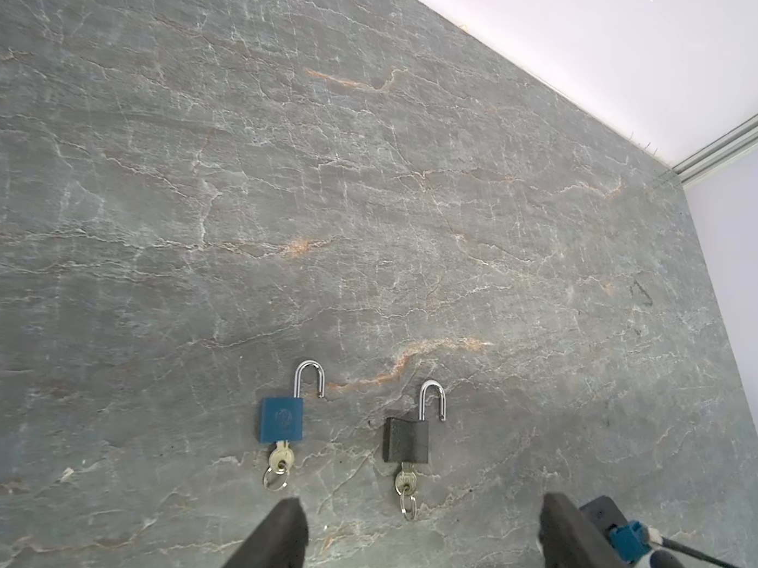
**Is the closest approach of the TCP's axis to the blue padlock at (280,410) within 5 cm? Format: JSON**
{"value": false}

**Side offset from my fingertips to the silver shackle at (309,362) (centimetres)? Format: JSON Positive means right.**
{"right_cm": -7.0}

